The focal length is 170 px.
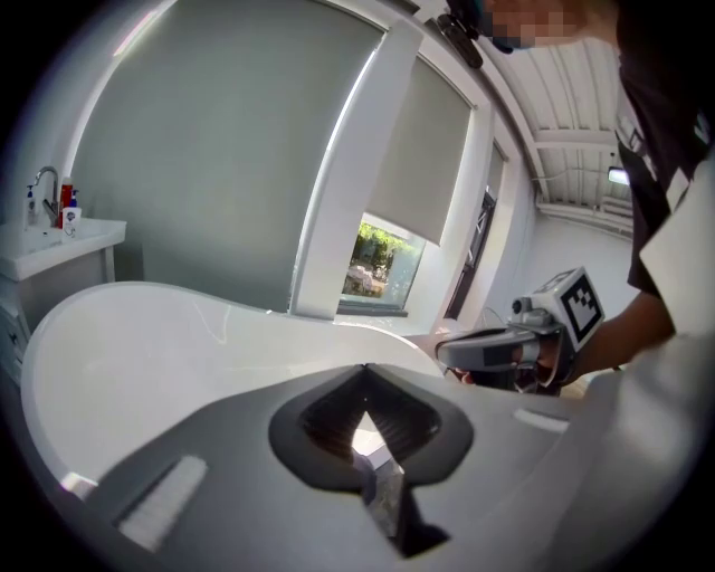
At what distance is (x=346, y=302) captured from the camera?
124.8 cm

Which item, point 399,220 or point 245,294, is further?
point 399,220

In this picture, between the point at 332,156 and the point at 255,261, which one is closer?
the point at 332,156

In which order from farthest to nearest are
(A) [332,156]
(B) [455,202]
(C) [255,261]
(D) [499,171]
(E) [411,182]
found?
(D) [499,171]
(B) [455,202]
(E) [411,182]
(C) [255,261]
(A) [332,156]

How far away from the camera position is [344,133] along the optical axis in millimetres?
579

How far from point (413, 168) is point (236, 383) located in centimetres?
153.8

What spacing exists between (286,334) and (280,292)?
0.246 m

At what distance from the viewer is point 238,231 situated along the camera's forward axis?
0.644 m

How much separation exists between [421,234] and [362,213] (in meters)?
0.572

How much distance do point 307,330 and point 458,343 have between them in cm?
68.1

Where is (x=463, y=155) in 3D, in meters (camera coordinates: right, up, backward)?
(0.847, 1.080, -1.072)

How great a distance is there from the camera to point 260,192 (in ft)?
2.081

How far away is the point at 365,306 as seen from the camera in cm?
132.0

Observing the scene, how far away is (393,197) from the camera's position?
3.041 ft

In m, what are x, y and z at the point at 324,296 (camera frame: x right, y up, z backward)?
(-0.176, -0.056, -0.785)

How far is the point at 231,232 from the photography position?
631 mm

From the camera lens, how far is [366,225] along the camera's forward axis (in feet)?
3.717

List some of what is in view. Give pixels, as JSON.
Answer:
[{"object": "sink counter", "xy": [56, 238]}]
